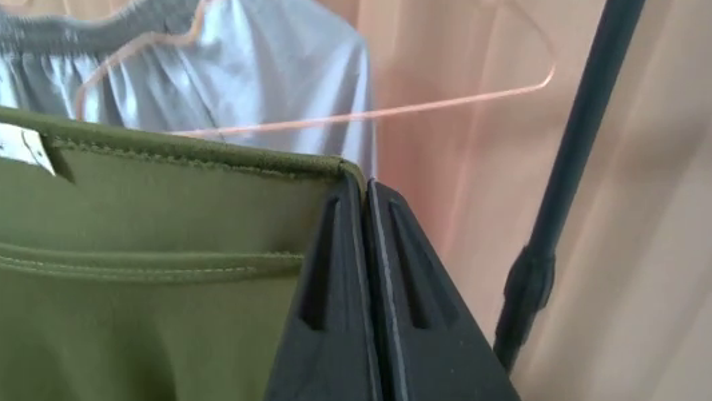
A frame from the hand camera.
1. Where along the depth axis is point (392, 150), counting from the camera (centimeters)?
66.0 cm
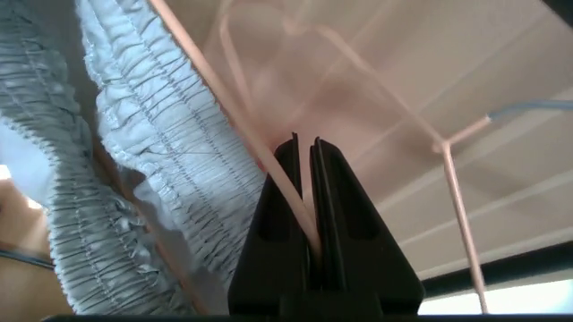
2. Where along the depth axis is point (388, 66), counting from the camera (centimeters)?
47.7 cm
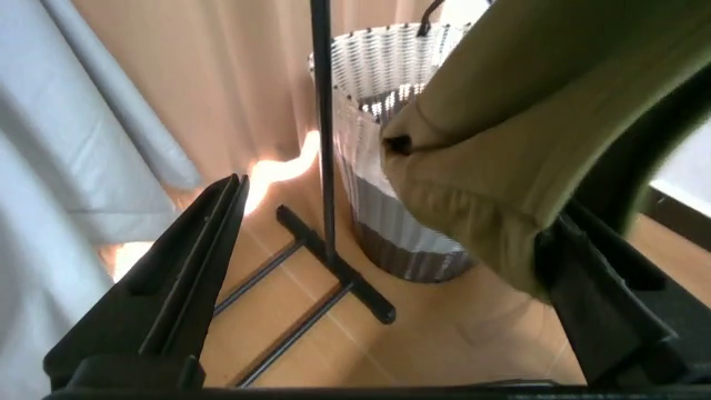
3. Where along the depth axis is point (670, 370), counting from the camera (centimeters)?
8.7 cm
